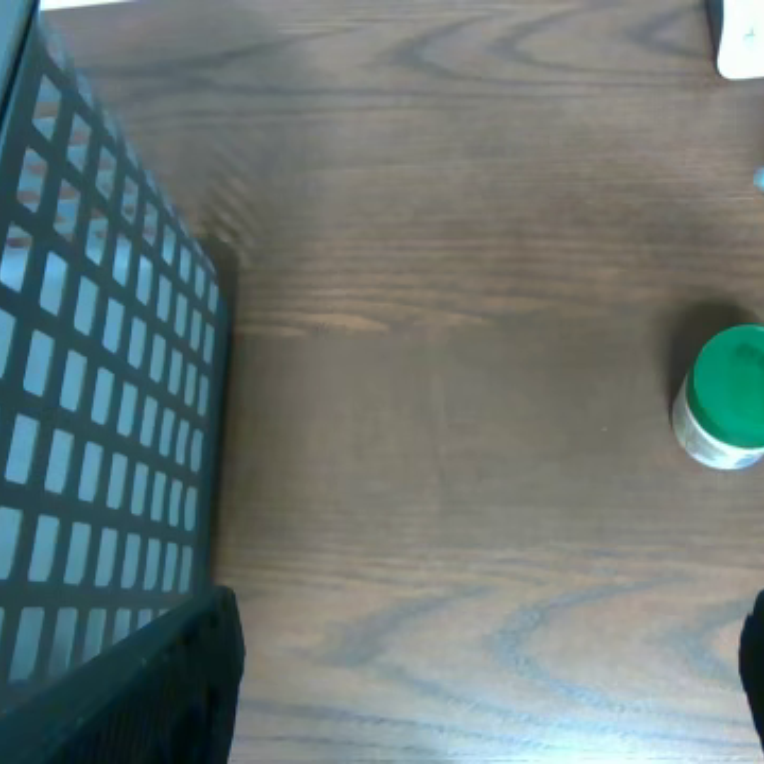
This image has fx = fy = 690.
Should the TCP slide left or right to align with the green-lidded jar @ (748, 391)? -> Right for the green-lidded jar @ (748, 391).
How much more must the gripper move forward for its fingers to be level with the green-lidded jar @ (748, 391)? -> Looks like 25.8 centimeters.
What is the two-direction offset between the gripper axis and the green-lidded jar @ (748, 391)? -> It's 14.0 centimeters to the right and 9.4 centimeters down in the gripper's frame.
